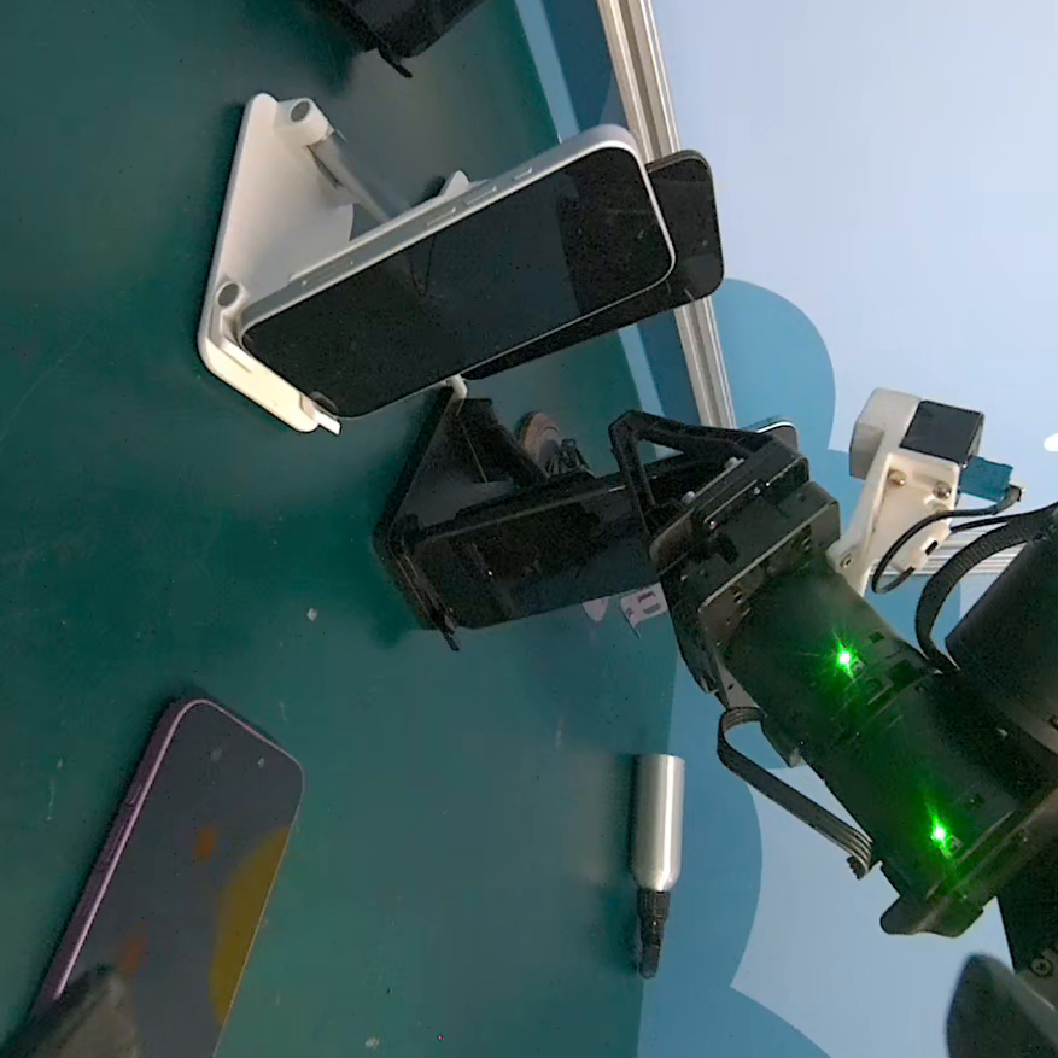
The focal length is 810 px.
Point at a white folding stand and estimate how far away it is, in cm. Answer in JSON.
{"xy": [298, 194], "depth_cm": 31.3}
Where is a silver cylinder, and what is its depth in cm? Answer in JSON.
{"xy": [660, 777], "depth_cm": 76.9}
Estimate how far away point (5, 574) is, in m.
0.215
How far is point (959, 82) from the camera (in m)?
0.585
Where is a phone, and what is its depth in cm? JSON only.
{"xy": [524, 255], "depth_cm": 26.9}
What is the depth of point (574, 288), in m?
0.288
